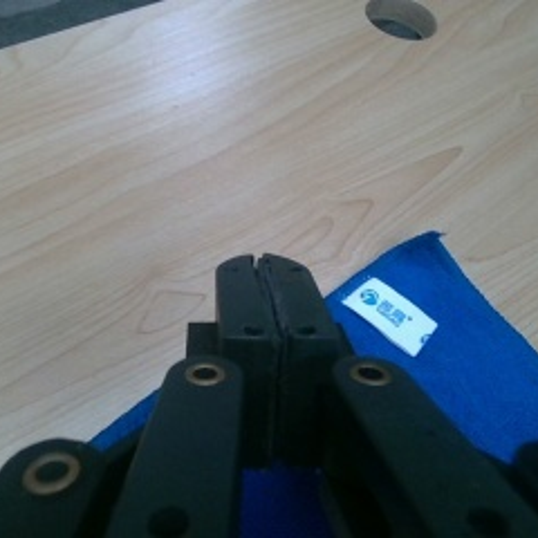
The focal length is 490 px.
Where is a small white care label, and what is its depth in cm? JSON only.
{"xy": [388, 310], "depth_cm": 20.5}
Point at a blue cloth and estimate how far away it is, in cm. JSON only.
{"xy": [489, 382], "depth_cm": 19.2}
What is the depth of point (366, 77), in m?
0.287
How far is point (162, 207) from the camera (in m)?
0.224
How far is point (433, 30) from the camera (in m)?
0.322
